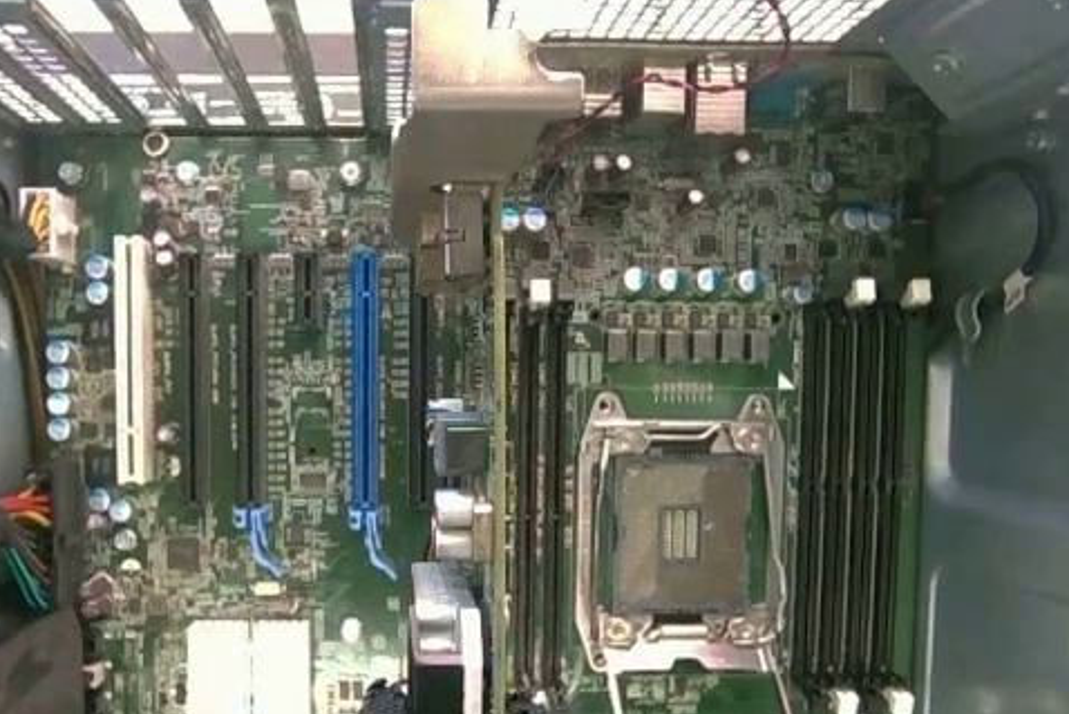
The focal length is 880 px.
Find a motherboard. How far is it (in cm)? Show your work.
Position in the image: (256, 361)
Edges: (51, 429), (914, 460)
Apparent size = √((914 − 51)² + (460 − 429)²) = 864 px
Physical size ≈ 31.5 cm
Depth = focal length × physical size ÷ apparent size = 880 × 31.5 ÷ 864 = 32.1 cm
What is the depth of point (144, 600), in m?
0.32
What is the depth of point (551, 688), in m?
0.33
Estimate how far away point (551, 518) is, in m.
0.32
